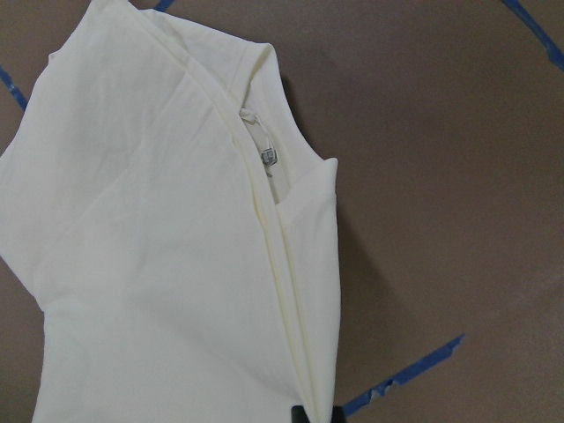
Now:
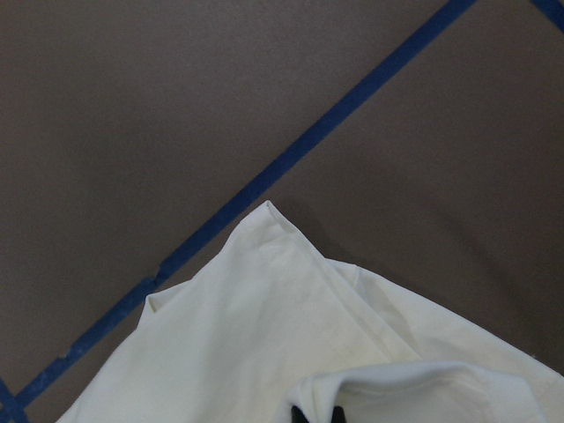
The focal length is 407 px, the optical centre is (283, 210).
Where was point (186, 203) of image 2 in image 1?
out of view
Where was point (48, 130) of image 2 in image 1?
out of view
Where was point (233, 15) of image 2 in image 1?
out of view
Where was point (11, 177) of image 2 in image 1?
out of view
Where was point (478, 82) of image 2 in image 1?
out of view
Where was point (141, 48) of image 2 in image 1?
out of view
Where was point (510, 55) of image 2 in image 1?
out of view
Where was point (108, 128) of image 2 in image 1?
out of view
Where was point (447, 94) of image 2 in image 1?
out of view
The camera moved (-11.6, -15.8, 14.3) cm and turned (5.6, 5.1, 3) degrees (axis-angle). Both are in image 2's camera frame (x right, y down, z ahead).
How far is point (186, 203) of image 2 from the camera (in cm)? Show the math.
Same point in image 1: out of view, so can't triangulate
Depth by eye ≈ 24.1 cm
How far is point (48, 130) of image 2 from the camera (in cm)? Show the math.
Same point in image 1: out of view, so can't triangulate
Depth by eye ≈ 25.7 cm
